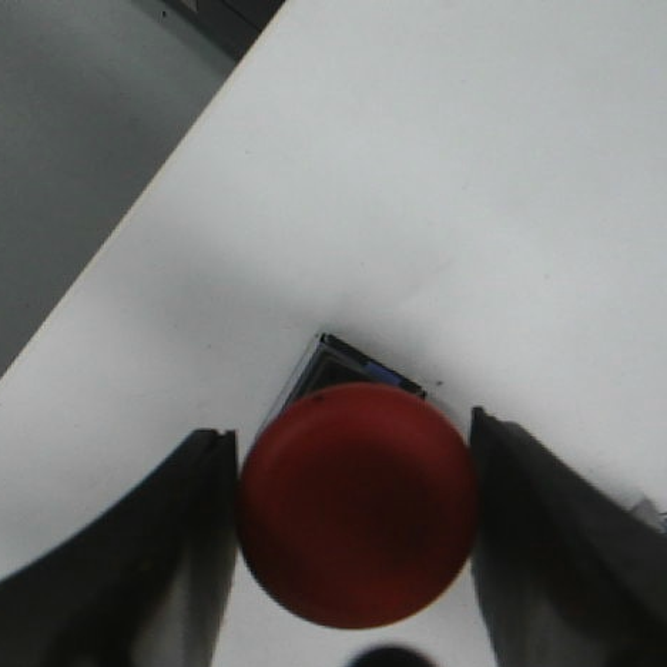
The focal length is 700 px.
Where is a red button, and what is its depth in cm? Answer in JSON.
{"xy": [358, 499], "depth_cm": 10.8}
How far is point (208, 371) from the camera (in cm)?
18.0
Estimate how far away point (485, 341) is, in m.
0.188
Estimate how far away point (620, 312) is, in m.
0.193
